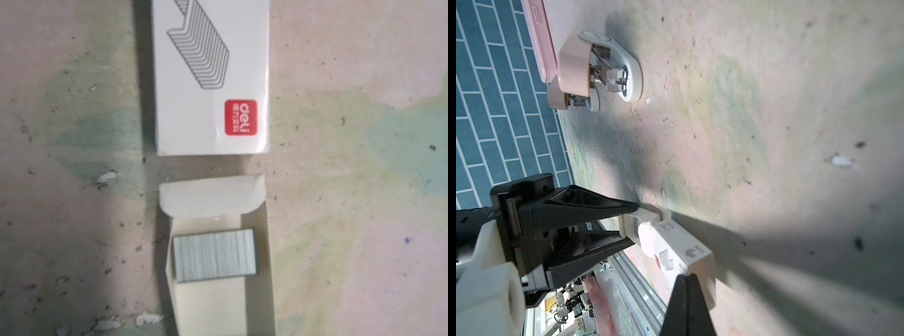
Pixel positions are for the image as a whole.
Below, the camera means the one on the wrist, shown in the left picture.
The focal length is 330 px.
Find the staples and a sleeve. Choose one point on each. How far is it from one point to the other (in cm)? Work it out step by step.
Staples: at (213, 255), depth ≈ 8.6 cm
Sleeve: at (210, 37), depth ≈ 8.8 cm
Offset across the image ≈ 5.4 cm
Depth offset = 8.8 - 8.6 = 0.2 cm
Total distance = √(offset across the image² + depth offset²) = √(5.4² + 0.2²) = 5.4 cm
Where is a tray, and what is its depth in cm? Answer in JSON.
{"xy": [210, 307], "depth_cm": 8.9}
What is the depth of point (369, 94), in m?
0.11
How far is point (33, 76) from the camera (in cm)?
10.1
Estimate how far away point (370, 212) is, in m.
0.11
